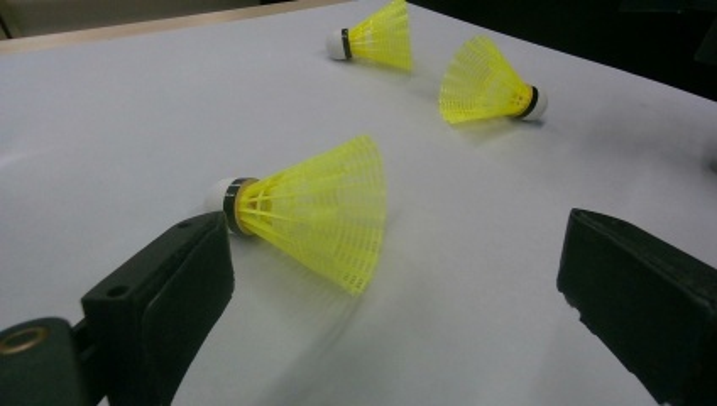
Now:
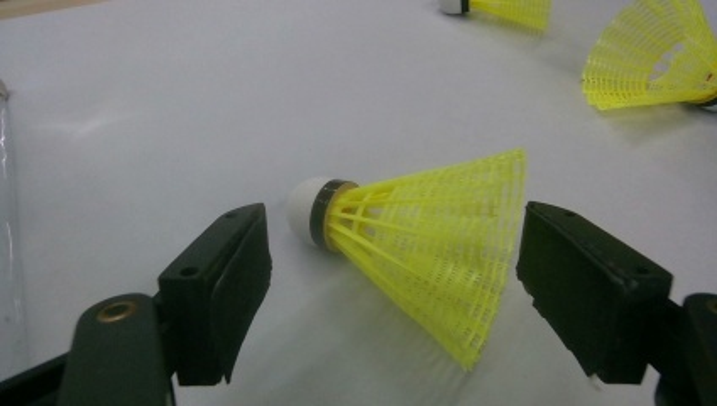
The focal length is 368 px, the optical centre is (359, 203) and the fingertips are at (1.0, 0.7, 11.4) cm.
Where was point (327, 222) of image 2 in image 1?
[237, 209]
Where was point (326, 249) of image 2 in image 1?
[240, 232]
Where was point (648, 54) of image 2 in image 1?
[479, 83]
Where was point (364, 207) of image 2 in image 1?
[263, 192]
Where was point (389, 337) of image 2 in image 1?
[296, 290]
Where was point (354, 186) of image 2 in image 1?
[256, 181]
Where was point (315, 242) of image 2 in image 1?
[230, 229]
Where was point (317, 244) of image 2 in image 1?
[232, 230]
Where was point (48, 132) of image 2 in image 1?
out of view
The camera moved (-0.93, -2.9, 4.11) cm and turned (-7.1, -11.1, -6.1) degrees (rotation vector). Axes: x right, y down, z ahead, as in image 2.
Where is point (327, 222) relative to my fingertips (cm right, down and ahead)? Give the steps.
Match in image 1: (237, 209)
Lens distortion: small
Corrected for the turn = (237, 209) rotated by (7.1, 11.1, 6.1) degrees = (314, 155)
Shift in y = 155 - 222 = -67 px
Pixels from centre = 155 - 203 = -48 px
Depth = (focal length * move down - pixels from centre * move ahead) / shift = (368 * (-2.9) - (-48) * 4.11) / (-67) = (-1067.2 - (-197.28)) / (-67) = -869.92 / (-67) = 13.0 cm
Right of the camera = (x - centre x) * depth / focal length = (327 - 359) * 13.0 / 368 = -1.1 cm
Down from the camera = (y - centre y) * depth / focal length = (222 - 203) * 13.0 / 368 = 0.7 cm
Offset = (right, down, depth) - fingertips = (-1.1, 0.7, 13.0) - (1.0, 0.7, 11.4) = (-2.1, 0.0, 1.6) cm
Between the fingers? no
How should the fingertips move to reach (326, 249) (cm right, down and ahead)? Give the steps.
Match in image 1: (240, 232)
Lens distortion: small
Corrected for the turn = (240, 232) rotated by (7.1, 11.1, 6.1) degrees = (315, 177)
Shift in y = 177 - 249 = -72 px
Pixels from centre = 177 - 203 = -26 px
Depth = (focal length * move down - pixels from centre * move ahead) / shift = (368 * (-2.9) - (-26) * 4.11) / (-72) = (-1067.2 - (-106.86)) / (-72) = -960.34 / (-72) = 13.3 cm
Right of the camera = (x - centre x) * depth / focal length = (326 - 359) * 13.3 / 368 = -1.2 cm
Down from the camera = (y - centre y) * depth / focal length = (249 - 203) * 13.3 / 368 = 1.7 cm
Offset = (right, down, depth) - fingertips = (-1.2, 1.7, 13.3) - (1.0, 0.7, 11.4) = (-2.2, 1.0, 1.9) cm
Between the fingers? no
